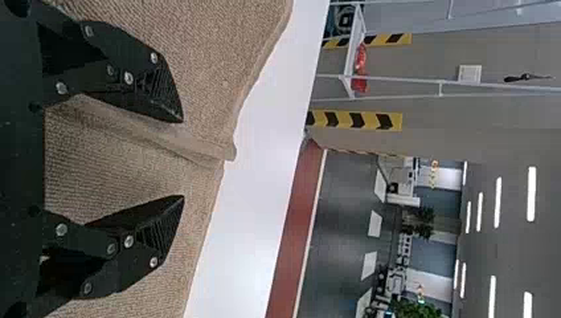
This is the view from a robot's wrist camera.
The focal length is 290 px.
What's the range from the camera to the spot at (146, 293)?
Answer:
209 mm
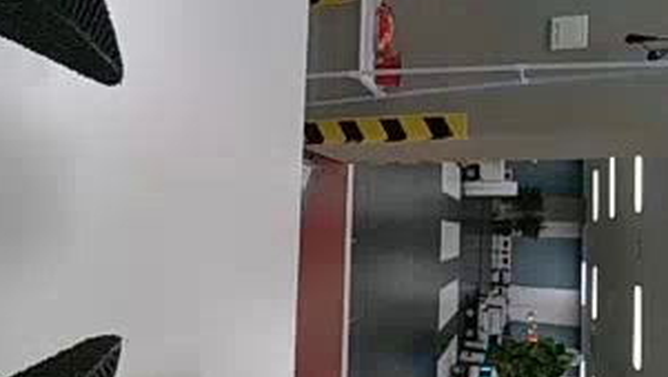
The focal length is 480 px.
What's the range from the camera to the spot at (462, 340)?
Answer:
8716 mm
